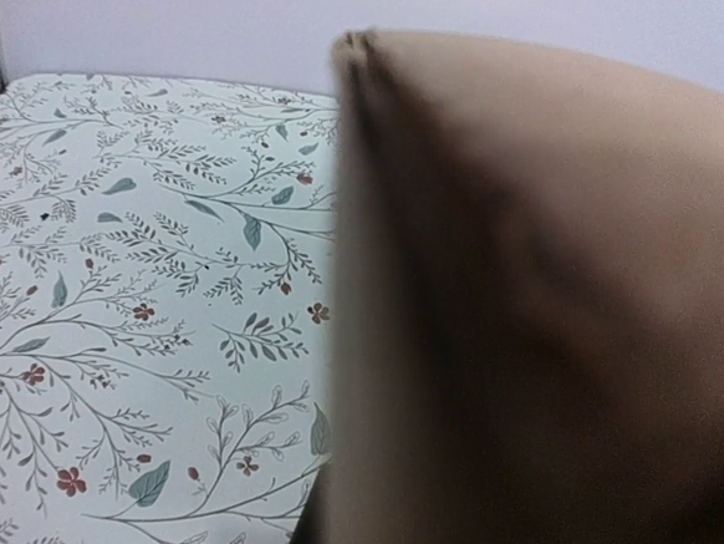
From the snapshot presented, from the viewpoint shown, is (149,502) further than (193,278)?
No

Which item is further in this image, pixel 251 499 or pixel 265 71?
pixel 265 71

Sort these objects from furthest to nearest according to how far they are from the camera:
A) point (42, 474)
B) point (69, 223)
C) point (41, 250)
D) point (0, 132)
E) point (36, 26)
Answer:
point (36, 26) > point (0, 132) > point (69, 223) > point (41, 250) > point (42, 474)

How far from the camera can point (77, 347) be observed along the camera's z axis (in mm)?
236

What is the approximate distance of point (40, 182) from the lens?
0.304 meters

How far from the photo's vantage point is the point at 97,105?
1.270ft

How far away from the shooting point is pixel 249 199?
36.3 centimetres

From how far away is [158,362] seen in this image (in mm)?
251

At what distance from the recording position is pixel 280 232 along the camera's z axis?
35.0 cm

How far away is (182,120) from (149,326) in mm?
251

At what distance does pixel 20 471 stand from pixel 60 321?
0.107 meters

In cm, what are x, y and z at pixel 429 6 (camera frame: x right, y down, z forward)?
(8.3, -31.3, 43.2)

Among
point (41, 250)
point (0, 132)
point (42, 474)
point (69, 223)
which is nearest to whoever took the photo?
point (42, 474)

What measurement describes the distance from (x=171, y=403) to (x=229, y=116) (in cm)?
32.1

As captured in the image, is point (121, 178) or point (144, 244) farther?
point (121, 178)

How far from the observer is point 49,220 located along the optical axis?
0.284 meters

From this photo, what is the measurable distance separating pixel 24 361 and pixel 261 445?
17.1 centimetres

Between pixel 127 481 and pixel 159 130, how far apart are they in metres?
0.336

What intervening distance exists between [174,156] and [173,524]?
0.318 meters

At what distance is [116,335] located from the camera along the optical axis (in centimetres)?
25.2

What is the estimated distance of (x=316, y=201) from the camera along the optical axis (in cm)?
38.6

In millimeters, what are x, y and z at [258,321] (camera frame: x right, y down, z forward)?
(-73, 35, 294)

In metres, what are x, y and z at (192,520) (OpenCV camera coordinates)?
(-0.095, 0.142, 0.199)
